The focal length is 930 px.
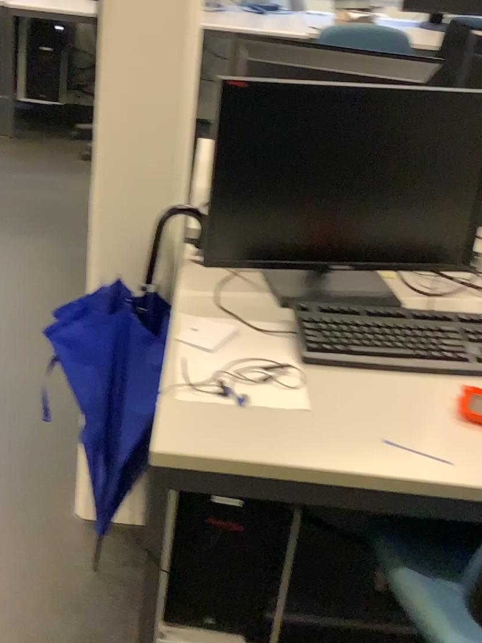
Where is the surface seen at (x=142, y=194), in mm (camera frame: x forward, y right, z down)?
(1917, -204, -263)

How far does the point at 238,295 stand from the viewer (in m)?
1.80

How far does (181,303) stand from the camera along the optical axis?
1745 mm

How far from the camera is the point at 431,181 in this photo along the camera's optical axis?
1818mm

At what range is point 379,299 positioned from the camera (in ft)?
5.89

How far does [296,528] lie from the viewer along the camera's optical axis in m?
1.71

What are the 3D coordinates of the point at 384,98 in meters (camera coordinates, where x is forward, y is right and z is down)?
(1.72, 0.26, -0.41)

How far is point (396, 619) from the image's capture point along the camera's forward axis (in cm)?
201

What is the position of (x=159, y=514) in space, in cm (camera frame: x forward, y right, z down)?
(140, -12, 29)

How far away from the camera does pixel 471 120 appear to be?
1797 millimetres

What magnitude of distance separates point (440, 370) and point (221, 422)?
42 cm

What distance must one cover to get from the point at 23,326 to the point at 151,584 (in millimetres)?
1701

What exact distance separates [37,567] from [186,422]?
92 cm

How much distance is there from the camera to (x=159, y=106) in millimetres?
1840

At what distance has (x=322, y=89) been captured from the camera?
1.70 metres
